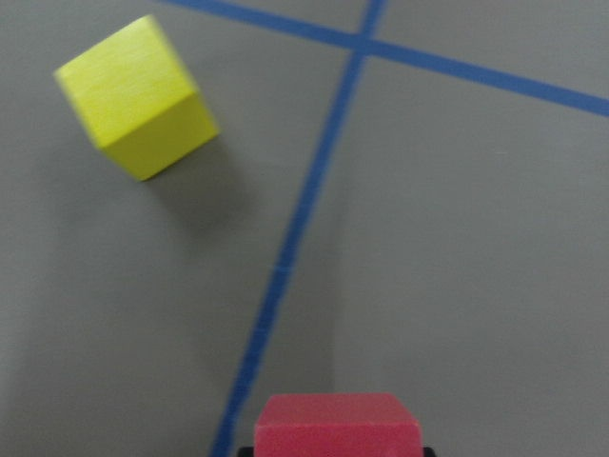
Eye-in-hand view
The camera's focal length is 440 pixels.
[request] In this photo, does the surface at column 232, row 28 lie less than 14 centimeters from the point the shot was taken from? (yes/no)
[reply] no
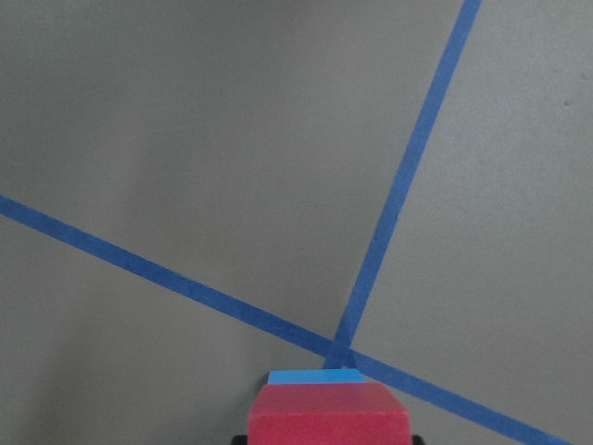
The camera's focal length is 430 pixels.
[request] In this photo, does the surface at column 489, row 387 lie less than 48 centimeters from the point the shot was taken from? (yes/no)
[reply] yes
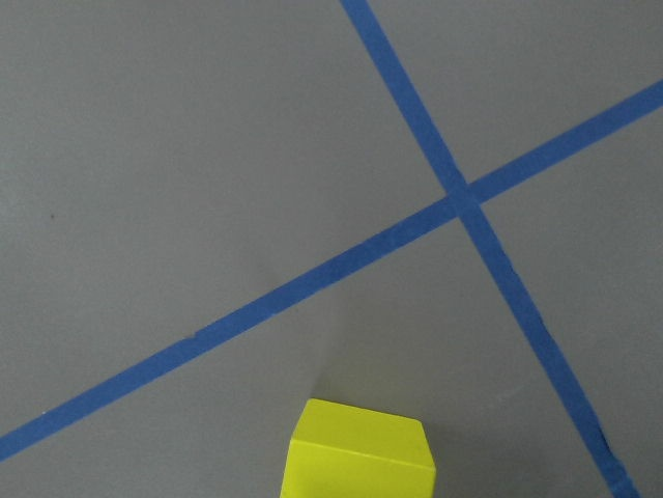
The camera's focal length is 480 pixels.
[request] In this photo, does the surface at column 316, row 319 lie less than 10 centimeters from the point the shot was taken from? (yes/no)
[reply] no
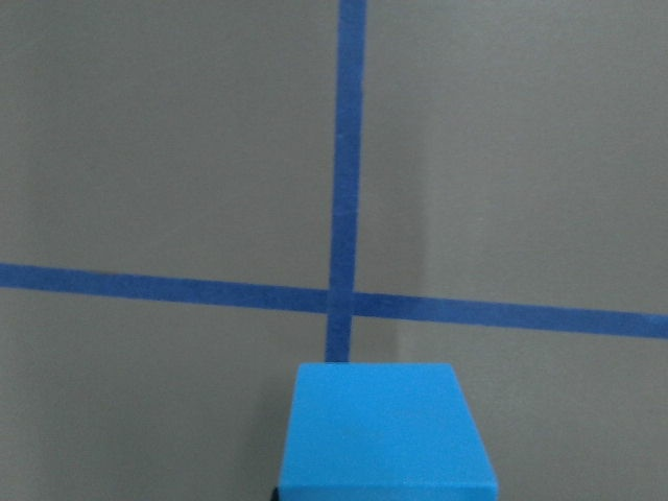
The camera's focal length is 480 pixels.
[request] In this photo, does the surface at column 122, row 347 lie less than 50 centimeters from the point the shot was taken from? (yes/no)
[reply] yes
